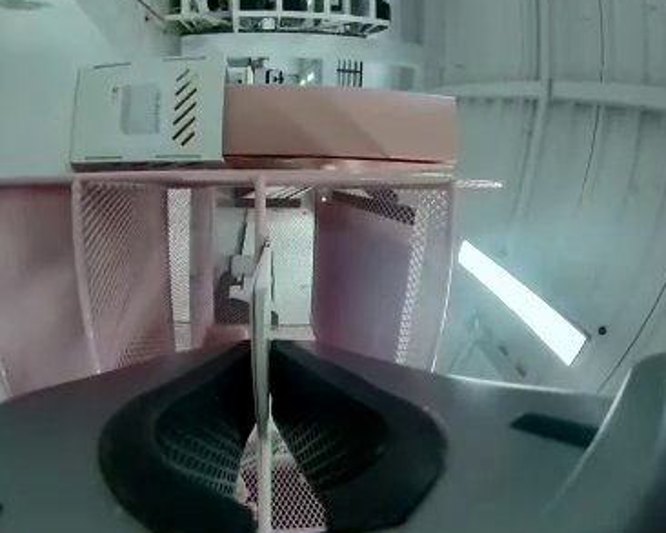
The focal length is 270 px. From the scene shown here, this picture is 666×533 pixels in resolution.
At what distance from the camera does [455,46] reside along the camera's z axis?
7.535 ft

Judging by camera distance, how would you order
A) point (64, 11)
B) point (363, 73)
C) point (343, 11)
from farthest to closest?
point (363, 73) → point (343, 11) → point (64, 11)

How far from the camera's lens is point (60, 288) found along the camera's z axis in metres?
0.144

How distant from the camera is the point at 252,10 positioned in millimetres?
1674

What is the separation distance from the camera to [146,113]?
14.5cm

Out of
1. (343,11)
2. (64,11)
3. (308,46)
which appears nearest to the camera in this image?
(64,11)

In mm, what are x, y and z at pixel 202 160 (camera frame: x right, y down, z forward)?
(-89, -72, 166)

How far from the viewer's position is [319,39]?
2198 mm

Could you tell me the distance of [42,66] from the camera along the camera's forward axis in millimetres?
83

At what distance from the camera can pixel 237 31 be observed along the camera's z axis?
185.7cm

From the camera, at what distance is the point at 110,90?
131mm

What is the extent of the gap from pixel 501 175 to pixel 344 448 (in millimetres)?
2706

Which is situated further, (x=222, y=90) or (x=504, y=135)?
(x=504, y=135)

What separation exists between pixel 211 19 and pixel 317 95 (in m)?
2.631

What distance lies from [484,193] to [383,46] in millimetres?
1836

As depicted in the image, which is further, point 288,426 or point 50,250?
point 50,250

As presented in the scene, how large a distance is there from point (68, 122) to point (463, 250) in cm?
242.8

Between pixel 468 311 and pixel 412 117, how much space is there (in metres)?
2.788

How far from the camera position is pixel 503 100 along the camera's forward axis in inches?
78.53

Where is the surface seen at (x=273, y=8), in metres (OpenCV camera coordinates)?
(-0.396, -2.237, 1.704)

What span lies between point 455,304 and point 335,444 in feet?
10.182

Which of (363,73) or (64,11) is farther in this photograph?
(363,73)

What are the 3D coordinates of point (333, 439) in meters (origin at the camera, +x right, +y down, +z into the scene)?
(0.002, 0.055, 0.085)
